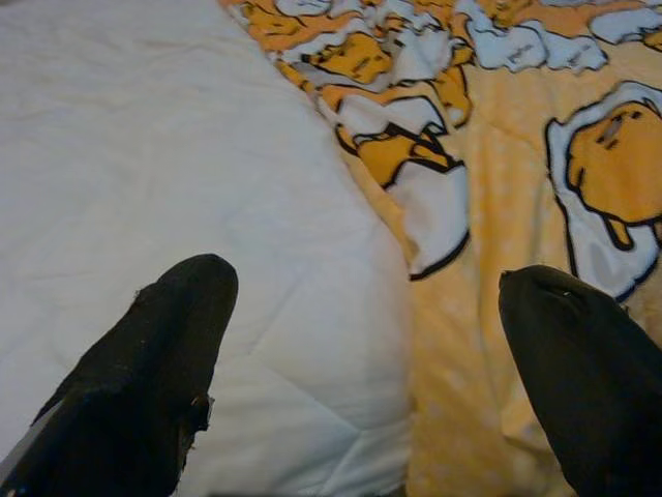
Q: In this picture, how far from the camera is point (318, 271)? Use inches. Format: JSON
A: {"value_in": 12.6}
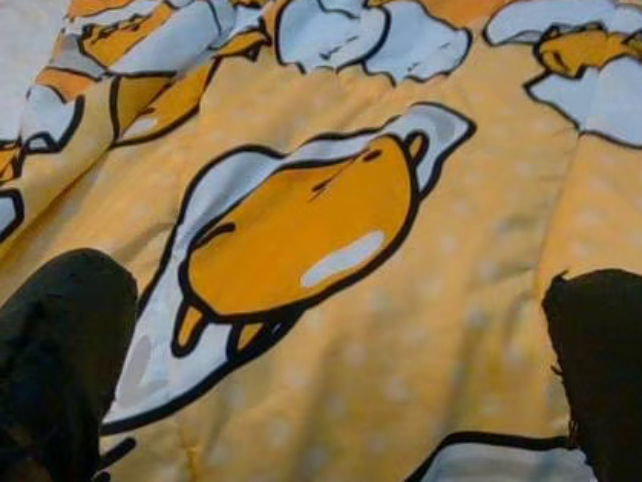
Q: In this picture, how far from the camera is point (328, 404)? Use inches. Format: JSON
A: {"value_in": 11.1}
